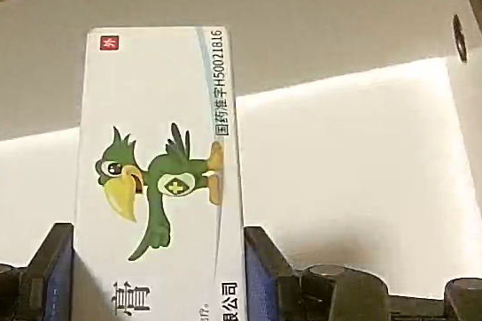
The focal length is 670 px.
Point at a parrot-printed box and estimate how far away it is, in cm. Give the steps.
Location: (157, 291)
Edge pixels: (74, 225), (242, 225)
Apparent size = 242 - 74 = 168 px
Real size ≈ 3.4 cm
Distance = focal length · real size / apparent size = 670 · 3.4 / 168 = 13.6 cm
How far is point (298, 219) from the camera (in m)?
0.301
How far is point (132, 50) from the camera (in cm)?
15.7
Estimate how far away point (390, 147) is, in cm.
30.4
